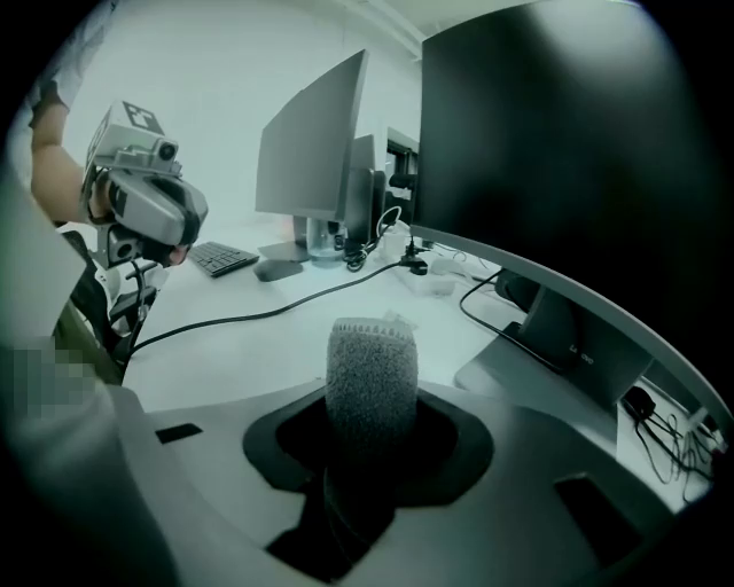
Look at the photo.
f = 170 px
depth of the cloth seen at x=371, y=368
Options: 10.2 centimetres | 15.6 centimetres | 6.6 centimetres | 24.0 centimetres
6.6 centimetres
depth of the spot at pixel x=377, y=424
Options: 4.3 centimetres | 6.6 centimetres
6.6 centimetres
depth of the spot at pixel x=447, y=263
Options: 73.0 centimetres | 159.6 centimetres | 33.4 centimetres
33.4 centimetres
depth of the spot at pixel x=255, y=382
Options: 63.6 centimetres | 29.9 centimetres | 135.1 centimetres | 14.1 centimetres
14.1 centimetres
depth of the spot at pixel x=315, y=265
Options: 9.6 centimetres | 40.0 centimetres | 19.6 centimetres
40.0 centimetres
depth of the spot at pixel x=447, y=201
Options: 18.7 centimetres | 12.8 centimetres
18.7 centimetres
